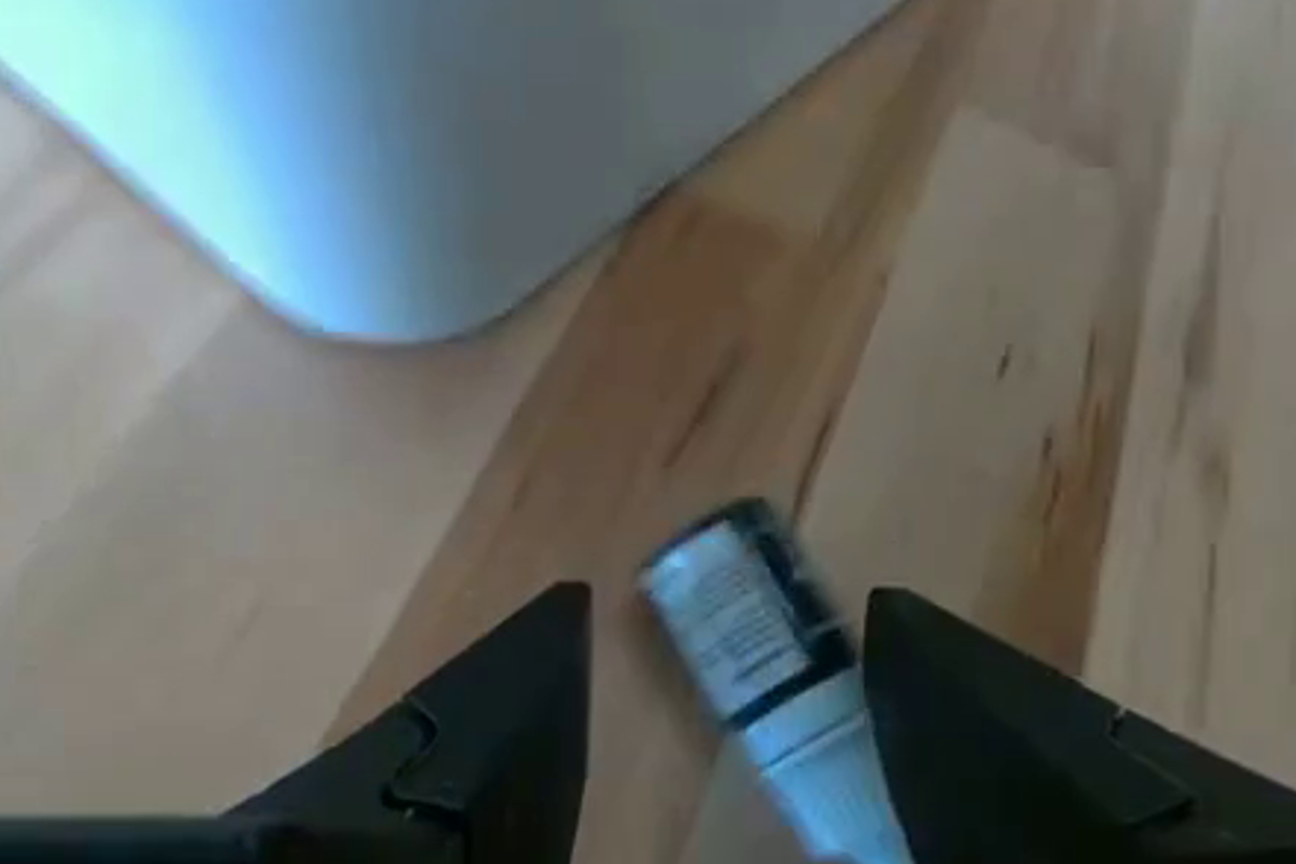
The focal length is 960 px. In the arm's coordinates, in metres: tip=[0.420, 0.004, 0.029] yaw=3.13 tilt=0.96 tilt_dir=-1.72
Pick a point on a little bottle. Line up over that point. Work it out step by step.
Little bottle: pixel (747, 665)
Spot straight below the gripper: (739, 651)
Gap right in the picture ≈ 0.001 m
Gap up in the picture ≈ -0.001 m
Picture right, in the arm's axes = (cos(yaw), sin(yaw)) = (cos(3.13), sin(3.13)) = (-1.000, 0.012)
Picture up, in the arm's axes = (-sin(yaw), cos(yaw)) = (-0.012, -1.000)
Move = gap right × picture right + gap up × picture up = 0.001 × (-1.000, 0.012) + (-0.001) × (-0.012, -1.000) = (-0.001, 0.001) m
Target = tip + move = (0.420, 0.004) + (-0.001, 0.001) = (0.419, 0.005) m
Distance to move = √((-0.001)² + 0.001²) = 0.001 m
Lined up before moving (within 0.02 m)? 0.001 < 0.02, so yes
